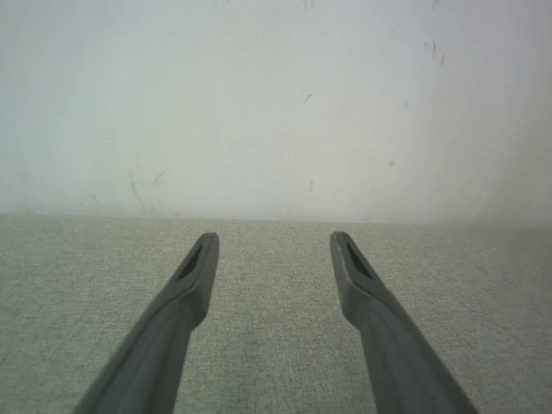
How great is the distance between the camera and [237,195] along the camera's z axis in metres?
0.432

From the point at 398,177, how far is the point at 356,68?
18.6cm

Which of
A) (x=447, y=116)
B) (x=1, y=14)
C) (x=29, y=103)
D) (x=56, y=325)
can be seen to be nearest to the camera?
(x=56, y=325)

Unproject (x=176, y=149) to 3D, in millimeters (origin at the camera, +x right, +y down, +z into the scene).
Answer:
(-134, -77, 387)

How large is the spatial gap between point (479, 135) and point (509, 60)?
0.362 feet

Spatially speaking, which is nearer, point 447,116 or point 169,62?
point 169,62

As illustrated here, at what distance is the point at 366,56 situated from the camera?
1.147 ft

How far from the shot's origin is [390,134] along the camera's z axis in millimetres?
410

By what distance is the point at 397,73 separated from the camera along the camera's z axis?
365mm

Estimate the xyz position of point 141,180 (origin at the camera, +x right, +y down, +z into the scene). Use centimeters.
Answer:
(-18.8, -3.7, 40.3)

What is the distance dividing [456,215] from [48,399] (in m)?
0.582

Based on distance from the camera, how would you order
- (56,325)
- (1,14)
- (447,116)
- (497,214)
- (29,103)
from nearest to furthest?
(56,325)
(1,14)
(29,103)
(447,116)
(497,214)

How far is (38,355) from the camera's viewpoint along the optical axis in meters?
0.164

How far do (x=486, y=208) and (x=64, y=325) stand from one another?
62.1 cm

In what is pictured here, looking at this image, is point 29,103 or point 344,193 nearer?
point 29,103

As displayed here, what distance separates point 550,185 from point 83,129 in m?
0.770

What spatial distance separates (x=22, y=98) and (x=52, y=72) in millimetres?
53

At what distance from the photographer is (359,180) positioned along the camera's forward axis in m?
0.444

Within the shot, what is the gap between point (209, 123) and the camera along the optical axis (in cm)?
37.4

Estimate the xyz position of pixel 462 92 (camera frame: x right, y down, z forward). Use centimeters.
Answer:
(26.7, -16.4, 38.8)

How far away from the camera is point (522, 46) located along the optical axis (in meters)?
0.362

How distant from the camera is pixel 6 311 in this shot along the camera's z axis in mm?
192

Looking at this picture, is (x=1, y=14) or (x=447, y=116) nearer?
(x=1, y=14)
